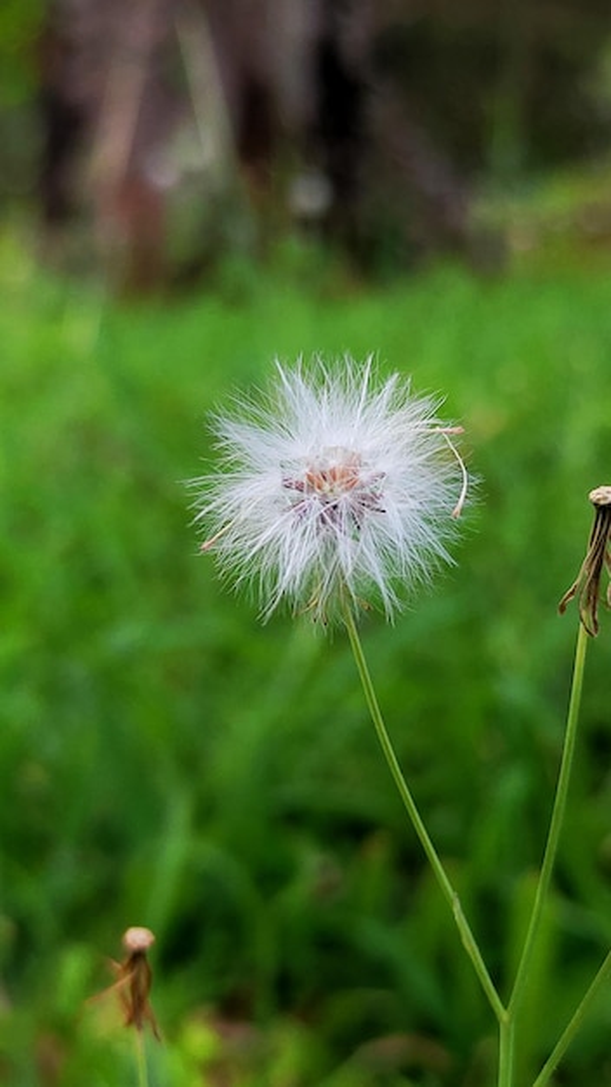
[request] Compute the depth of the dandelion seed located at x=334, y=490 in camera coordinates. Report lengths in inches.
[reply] ~6.8 in
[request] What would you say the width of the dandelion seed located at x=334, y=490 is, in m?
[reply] ~0.023 m
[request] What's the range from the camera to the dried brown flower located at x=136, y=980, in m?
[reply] ~0.179 m
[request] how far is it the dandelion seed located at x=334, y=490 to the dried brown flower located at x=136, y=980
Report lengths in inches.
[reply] ~1.8 in
